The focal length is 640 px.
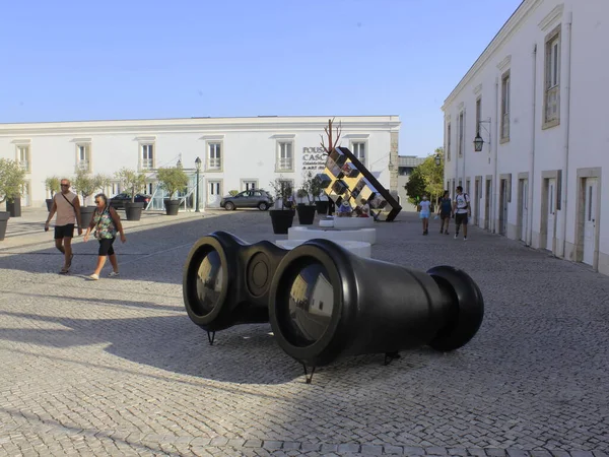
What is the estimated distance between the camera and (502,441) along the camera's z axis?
12.7 ft

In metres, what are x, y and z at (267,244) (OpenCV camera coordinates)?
(-0.33, 0.14, 5.79)

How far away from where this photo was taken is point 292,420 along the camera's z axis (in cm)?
420

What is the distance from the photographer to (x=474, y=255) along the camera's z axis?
571 inches

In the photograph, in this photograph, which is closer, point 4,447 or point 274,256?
point 4,447

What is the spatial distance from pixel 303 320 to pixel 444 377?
4.03 ft

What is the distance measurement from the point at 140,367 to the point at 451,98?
104 feet

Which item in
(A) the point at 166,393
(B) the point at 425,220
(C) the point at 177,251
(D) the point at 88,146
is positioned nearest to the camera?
(A) the point at 166,393

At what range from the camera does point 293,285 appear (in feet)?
16.5

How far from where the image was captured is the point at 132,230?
22922 mm

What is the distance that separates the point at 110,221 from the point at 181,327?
168 inches

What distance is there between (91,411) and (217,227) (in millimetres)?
20914

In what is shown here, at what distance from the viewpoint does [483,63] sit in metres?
24.4

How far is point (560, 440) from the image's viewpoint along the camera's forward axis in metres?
3.88

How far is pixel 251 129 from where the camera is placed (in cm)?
4800

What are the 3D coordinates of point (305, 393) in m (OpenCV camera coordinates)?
(0.00, 1.22, 4.76)

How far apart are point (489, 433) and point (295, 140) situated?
44.5 metres

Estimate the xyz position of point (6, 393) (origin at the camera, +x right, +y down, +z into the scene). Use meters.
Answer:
(-2.19, 1.21, 4.73)

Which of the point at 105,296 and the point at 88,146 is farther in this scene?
the point at 88,146

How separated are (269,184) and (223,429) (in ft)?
144

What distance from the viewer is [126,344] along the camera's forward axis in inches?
245

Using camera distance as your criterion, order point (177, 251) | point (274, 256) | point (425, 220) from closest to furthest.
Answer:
point (274, 256) → point (177, 251) → point (425, 220)

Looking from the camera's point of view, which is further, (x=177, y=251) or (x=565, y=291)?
(x=177, y=251)
